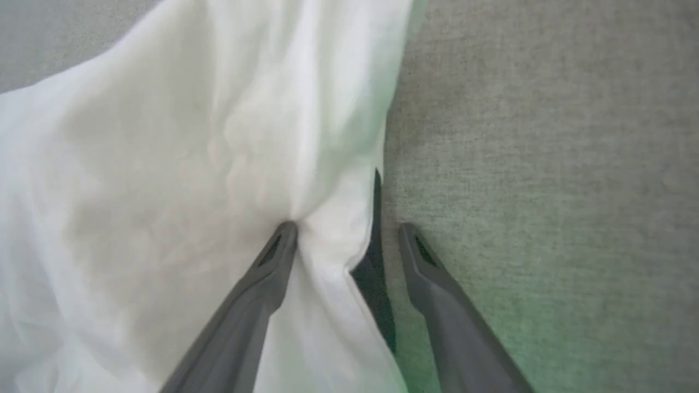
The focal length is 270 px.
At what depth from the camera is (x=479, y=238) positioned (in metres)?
0.09

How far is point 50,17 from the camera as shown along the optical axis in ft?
0.66

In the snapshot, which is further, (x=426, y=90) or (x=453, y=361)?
(x=426, y=90)

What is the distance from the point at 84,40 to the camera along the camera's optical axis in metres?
0.17

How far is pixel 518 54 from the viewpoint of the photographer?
0.297 ft

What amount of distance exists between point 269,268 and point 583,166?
10.2cm

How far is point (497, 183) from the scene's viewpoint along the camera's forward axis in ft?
0.29

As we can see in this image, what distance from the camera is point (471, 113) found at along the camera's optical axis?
0.09m

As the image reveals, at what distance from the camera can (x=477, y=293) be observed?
8.6cm

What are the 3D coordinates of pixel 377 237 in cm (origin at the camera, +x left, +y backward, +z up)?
(-1.2, -10.1, -1.6)

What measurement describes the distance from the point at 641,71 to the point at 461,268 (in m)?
0.09

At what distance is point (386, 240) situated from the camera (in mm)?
97

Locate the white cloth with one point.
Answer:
(164, 164)

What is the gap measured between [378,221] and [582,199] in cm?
6.4

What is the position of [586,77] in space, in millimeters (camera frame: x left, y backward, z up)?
(-78, -84, 38)

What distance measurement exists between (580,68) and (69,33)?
29.7cm

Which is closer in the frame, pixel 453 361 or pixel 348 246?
pixel 453 361

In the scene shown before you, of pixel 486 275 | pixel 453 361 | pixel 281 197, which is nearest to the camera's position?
pixel 453 361
